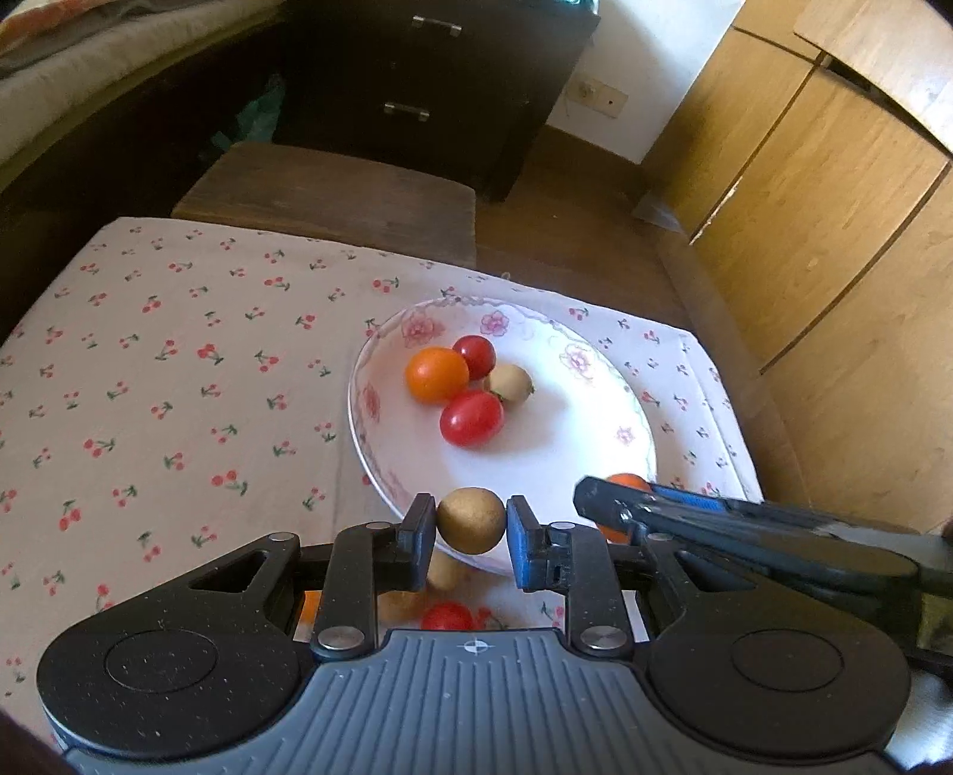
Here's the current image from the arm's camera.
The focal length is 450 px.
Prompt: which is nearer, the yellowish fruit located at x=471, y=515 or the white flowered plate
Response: the yellowish fruit

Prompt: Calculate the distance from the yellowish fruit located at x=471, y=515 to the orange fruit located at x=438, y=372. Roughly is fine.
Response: 5in

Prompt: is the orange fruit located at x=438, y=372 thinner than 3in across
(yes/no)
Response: yes

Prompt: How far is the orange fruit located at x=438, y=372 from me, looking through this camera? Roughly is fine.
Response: 10in

